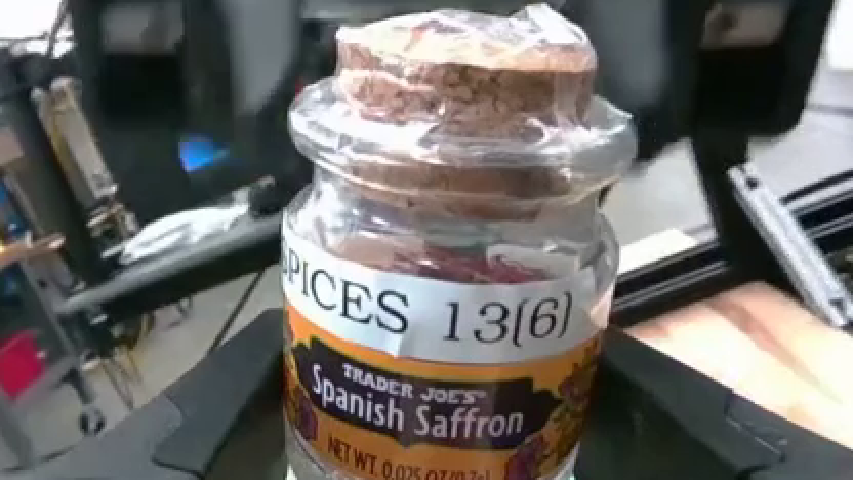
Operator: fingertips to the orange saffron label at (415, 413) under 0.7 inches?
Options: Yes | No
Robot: No
